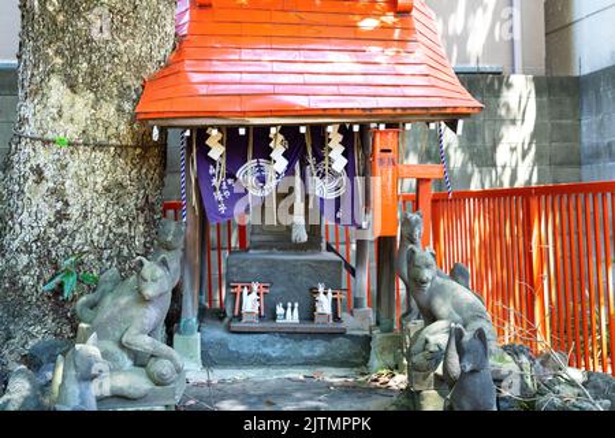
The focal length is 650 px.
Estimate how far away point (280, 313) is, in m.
7.840
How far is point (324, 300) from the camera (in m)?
7.801
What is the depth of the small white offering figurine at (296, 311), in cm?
784.0
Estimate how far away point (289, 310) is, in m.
7.844
